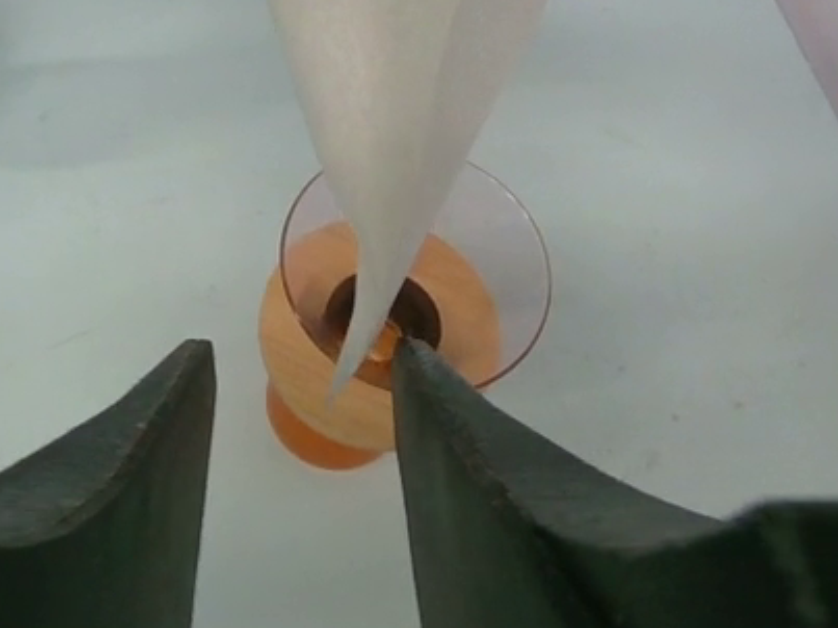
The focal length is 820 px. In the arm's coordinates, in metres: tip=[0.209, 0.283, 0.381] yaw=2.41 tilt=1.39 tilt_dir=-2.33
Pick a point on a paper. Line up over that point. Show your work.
Paper: at (385, 15)
Going straight down, the gripper lands at: (218, 594)
Error right in the image ≈ 0.009 m
Error up in the image ≈ 0.048 m
Image right, in the arm's axes = (cos(yaw), sin(yaw)) = (cos(2.41), sin(2.41)) = (-0.744, 0.668)
Image up, in the arm's axes = (-sin(yaw), cos(yaw)) = (-0.668, -0.744)
Move = error right × image right + error up × image up = 0.009 × (-0.744, 0.668) + 0.048 × (-0.668, -0.744) = (-0.039, -0.030) m
New position = tip + move = (0.209, 0.283) + (-0.039, -0.030) = (0.170, 0.253) m
Length of the move = √((-0.039)² + (-0.030)²) = 0.049 m
Already lined up (within 0.02 m)? 0.049 ≥ 0.02, so no
